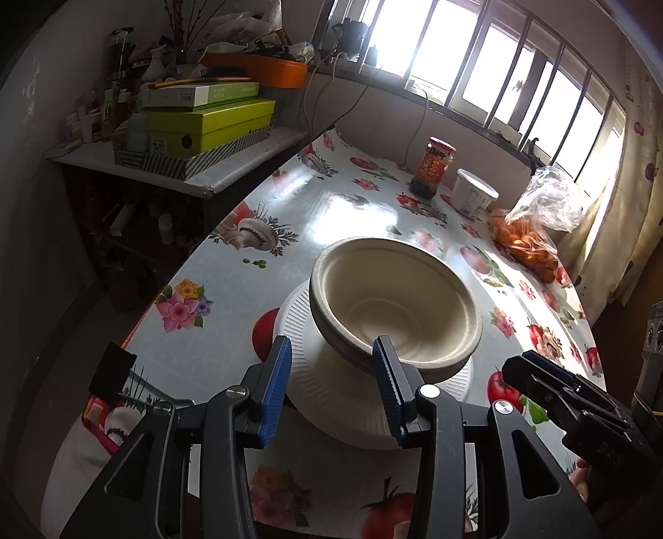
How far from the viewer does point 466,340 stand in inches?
6.10

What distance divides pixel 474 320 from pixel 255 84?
627 millimetres

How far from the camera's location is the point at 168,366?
0.534ft

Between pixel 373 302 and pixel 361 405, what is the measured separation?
9.1cm

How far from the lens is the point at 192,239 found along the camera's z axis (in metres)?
0.610

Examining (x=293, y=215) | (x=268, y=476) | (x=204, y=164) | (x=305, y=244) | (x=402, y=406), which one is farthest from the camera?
(x=204, y=164)

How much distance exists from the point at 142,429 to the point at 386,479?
0.171 metres

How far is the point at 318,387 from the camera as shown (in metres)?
0.166

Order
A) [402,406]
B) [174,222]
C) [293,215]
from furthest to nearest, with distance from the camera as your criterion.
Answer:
[174,222], [293,215], [402,406]

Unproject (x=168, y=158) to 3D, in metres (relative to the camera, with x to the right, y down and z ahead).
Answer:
(-0.264, -0.196, 0.321)

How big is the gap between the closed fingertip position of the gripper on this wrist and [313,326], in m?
0.080

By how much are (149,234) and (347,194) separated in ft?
1.927

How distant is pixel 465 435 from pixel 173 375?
0.631 feet

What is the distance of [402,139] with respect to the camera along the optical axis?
2.150ft

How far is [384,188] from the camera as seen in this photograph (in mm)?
501

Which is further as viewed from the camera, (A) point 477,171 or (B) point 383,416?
(A) point 477,171

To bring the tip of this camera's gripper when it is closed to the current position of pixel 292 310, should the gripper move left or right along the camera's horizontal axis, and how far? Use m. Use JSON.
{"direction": "left", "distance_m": 0.031}

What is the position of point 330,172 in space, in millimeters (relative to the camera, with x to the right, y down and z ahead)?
(2, -214, 483)

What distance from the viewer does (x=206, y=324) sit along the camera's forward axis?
0.200 meters

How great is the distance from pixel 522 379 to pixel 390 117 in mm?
740

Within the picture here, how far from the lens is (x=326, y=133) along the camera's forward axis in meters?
0.550

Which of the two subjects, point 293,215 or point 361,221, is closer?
point 293,215

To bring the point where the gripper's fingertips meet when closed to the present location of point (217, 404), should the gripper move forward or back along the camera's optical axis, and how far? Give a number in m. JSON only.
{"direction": "back", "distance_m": 0.060}

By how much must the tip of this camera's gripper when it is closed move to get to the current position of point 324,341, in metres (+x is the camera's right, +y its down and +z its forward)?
(-0.004, 0.016, 0.075)

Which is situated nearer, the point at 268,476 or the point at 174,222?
the point at 268,476

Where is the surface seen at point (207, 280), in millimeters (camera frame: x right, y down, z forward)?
(-119, 2, 229)

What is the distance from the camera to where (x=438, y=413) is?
64mm
